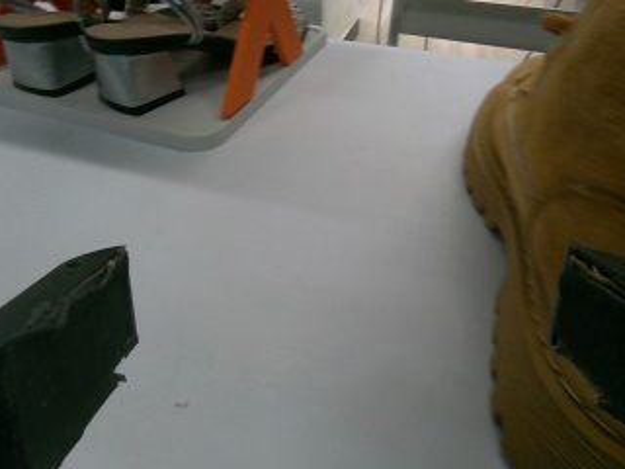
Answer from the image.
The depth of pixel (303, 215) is 24.8cm.
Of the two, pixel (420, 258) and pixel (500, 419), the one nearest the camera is pixel (500, 419).
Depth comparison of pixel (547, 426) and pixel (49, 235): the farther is pixel (49, 235).
